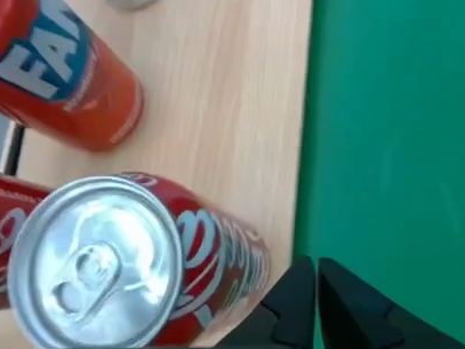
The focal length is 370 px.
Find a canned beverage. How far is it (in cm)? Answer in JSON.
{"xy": [14, 52], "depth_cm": 15.0}
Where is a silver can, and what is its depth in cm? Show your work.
Pixel: (95, 274)
Edges: (9, 267), (181, 258)
Apparent size = √((181 − 9)² + (267 − 258)²) = 172 px
Real size ≈ 5.1 cm
Distance from the camera = focal length × real size / apparent size = 370 × 5.1 / 172 = 11.0 cm
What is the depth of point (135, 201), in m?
0.111
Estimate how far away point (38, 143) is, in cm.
26.2
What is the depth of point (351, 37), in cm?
31.3
